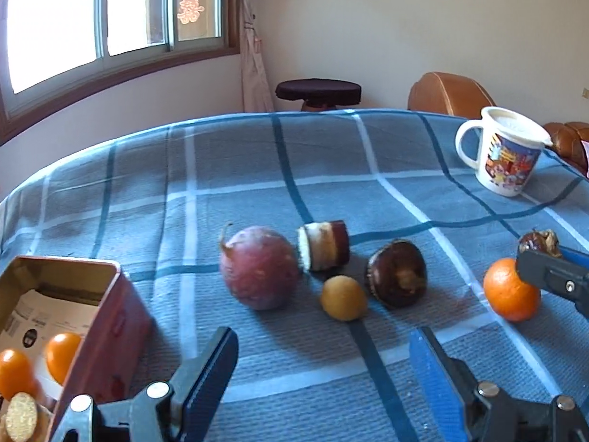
(1) Any idea which is longer in real life, the cartoon mug or the small tan round fruit at (342,298)?
Solution: the cartoon mug
(2) Left or right: which way does the small tan round fruit at (342,298) travel to reach the cartoon mug in this shot?
Solution: right
(3) hey, quick one: if someone slid the cartoon mug over to the small tan round fruit at (342,298), would it be getting closer to the camera or farther from it?
Solution: closer
(4) Relative to the photo, should the cartoon mug be pushed down or up so it arrives at the small tan round fruit at (342,298)?
Solution: down
